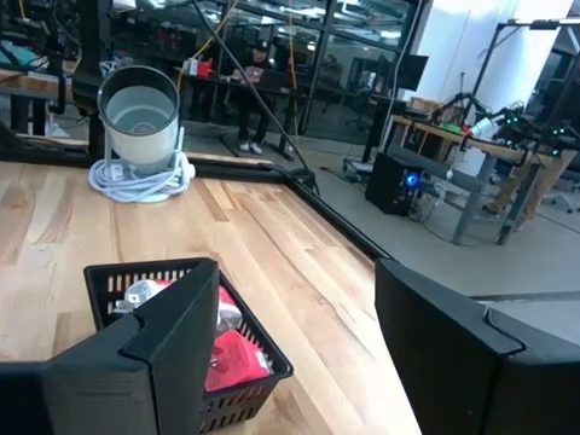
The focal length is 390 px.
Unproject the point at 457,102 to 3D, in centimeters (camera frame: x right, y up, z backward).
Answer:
(141.3, 97.9, -339.9)

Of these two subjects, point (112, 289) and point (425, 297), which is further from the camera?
point (112, 289)

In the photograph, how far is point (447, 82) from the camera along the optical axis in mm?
3766

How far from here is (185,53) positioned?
3713 millimetres

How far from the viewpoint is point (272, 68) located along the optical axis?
3946 millimetres

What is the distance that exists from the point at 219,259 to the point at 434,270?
2319 mm

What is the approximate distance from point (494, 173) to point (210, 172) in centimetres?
327.7

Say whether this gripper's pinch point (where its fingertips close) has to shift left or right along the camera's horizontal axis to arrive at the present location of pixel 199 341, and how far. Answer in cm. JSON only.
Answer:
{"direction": "left", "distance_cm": 2.4}

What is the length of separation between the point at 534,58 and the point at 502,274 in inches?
80.66

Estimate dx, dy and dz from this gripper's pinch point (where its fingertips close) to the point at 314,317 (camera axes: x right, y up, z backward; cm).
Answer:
(2.1, -8.7, -31.0)

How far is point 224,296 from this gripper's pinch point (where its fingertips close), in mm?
223

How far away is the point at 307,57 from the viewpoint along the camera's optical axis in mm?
4017

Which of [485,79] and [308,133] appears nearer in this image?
[485,79]

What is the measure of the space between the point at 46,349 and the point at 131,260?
0.15 meters

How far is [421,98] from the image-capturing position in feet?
11.93

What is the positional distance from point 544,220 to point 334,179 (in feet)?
7.46

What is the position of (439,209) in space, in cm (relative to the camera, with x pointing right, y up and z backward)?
(125.6, 6.7, -339.2)

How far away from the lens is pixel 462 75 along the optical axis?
3.75 metres

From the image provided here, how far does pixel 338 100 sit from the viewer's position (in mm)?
4307

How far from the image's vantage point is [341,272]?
20.85 inches

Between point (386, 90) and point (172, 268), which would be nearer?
point (172, 268)

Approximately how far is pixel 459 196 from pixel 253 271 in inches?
125.45

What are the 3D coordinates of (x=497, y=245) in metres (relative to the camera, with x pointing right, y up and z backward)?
(1.662, -0.228, -3.242)

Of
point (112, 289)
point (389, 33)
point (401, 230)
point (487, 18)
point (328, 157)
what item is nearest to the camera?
point (112, 289)

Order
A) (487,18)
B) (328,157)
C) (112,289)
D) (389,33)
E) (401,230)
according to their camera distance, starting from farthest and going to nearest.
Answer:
1. (328,157)
2. (389,33)
3. (487,18)
4. (401,230)
5. (112,289)

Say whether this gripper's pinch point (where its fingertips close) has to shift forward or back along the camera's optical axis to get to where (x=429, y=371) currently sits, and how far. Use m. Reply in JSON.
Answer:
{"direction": "back", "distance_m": 0.031}

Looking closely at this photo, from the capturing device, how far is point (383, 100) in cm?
362.3
